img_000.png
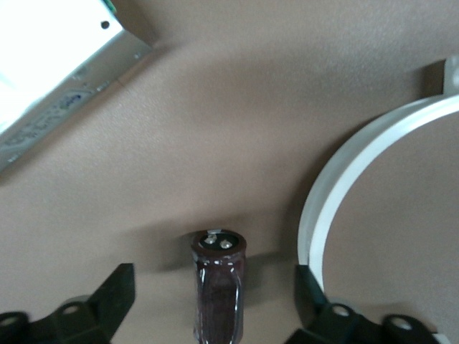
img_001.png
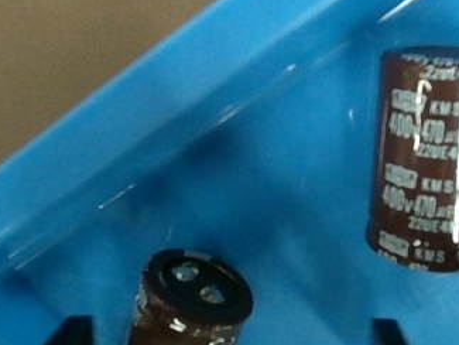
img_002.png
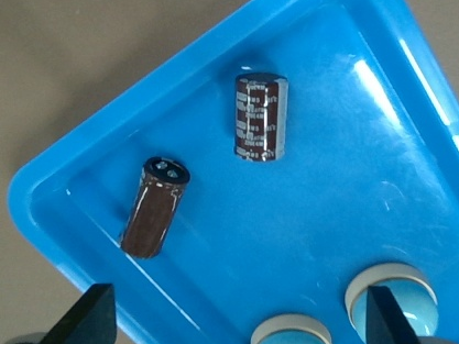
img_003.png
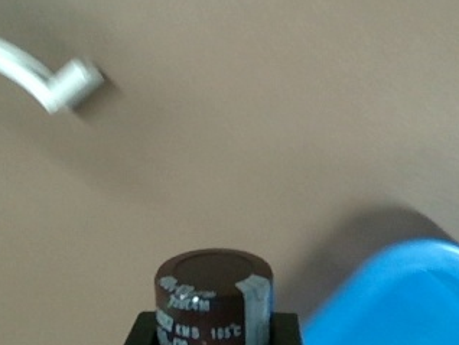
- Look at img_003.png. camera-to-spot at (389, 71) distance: 263 millimeters
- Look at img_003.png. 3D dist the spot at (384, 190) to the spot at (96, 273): 155 millimeters
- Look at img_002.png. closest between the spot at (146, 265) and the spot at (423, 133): the spot at (423, 133)
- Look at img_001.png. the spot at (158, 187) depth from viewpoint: 148 millimeters
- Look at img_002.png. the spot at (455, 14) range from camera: 226 millimeters
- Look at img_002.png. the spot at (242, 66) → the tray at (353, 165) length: 95 millimeters
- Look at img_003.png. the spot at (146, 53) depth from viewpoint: 269 millimeters
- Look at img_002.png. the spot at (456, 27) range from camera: 229 millimeters
